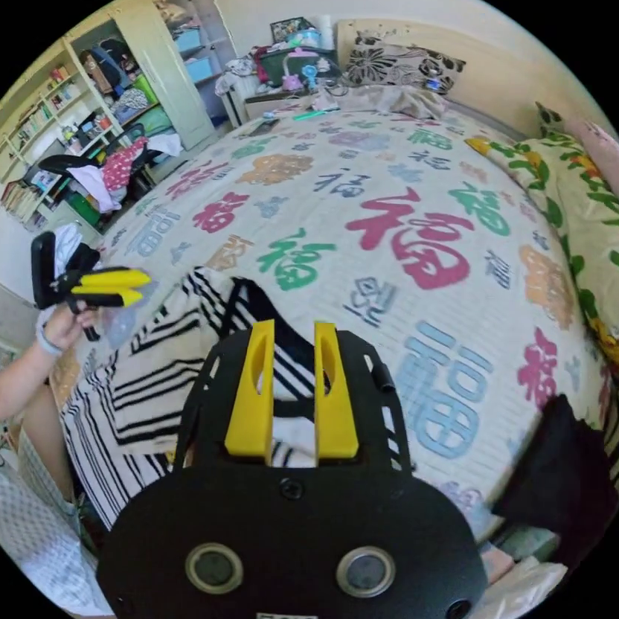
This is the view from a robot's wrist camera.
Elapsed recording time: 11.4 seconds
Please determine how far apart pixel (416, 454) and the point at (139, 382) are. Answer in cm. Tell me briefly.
approx 36.6 cm
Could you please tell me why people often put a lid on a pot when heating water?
A lid keeps the heat in, so the water boils faster.
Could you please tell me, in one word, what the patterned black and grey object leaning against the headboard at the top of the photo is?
Pillow
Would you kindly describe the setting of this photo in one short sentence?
It is a bedroom with a large bed and shelves along the wall.
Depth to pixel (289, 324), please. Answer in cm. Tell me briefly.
Somewhere near 23.6 cm.
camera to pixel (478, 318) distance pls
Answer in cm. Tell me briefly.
That's 21.3 cm.
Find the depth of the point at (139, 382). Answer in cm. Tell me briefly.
Its depth is about 23.0 cm.
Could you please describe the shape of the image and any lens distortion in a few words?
Circular fisheye view with dark corners.
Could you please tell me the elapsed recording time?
11.4 seconds
